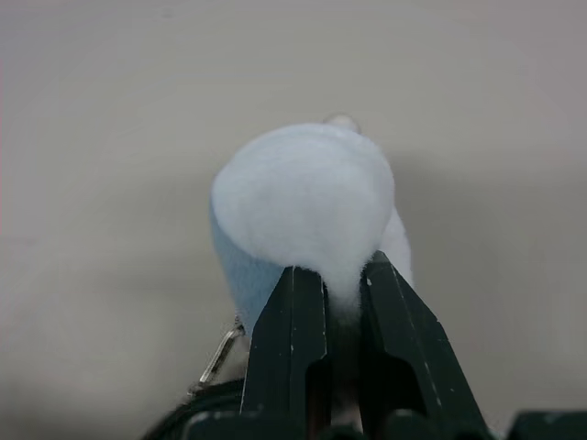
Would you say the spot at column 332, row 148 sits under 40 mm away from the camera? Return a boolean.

False

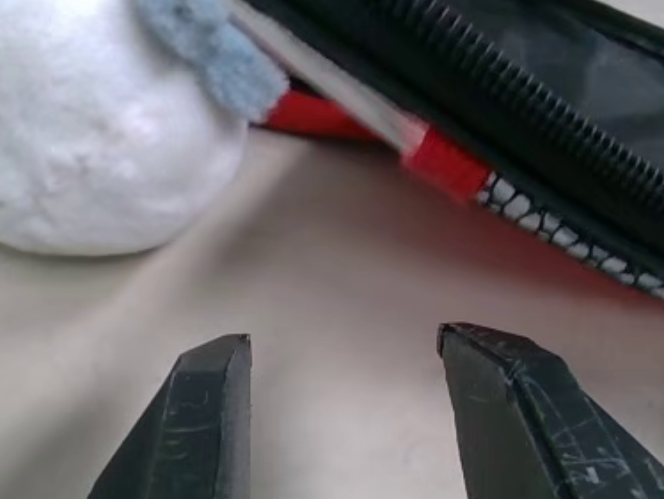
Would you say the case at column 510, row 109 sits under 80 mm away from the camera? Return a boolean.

False

